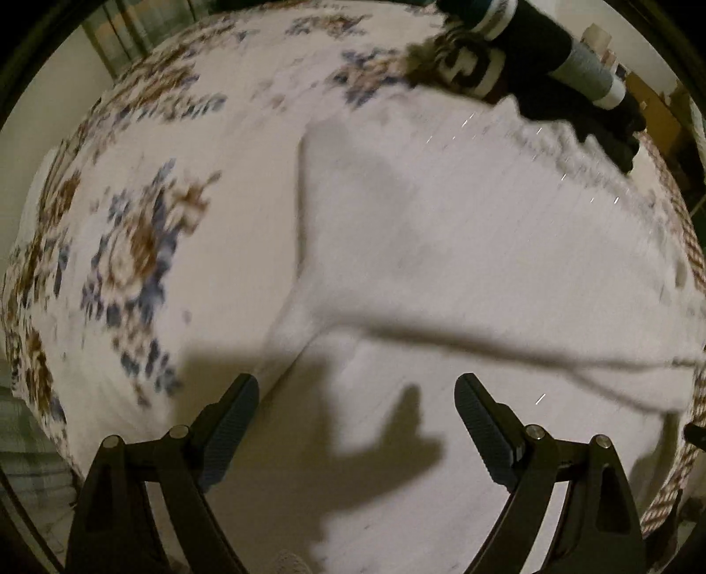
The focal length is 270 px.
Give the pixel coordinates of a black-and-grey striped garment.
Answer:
[561, 66]

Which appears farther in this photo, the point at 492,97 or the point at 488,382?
the point at 492,97

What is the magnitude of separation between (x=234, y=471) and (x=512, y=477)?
18.2 cm

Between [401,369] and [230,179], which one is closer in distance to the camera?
[401,369]

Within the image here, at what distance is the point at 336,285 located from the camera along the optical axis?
0.565 feet

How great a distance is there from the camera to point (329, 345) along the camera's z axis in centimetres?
17.2

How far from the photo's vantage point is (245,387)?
96mm

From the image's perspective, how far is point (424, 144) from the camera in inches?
8.70

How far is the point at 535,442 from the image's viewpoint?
6.1cm

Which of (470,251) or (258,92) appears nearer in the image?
(470,251)

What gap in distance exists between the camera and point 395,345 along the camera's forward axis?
17.1 cm

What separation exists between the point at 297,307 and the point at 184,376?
11.0cm

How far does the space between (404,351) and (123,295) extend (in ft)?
0.869

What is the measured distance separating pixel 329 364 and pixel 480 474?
0.422 feet

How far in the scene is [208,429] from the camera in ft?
0.225

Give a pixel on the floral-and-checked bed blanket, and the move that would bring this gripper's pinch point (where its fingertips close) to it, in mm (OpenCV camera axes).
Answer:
(133, 247), offset (-231, -89, 79)

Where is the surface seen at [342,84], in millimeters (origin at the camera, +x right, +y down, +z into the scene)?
(-15, -267, 260)

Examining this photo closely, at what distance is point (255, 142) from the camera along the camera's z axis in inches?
9.28

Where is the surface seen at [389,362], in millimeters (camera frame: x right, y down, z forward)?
(22, 40, 168)
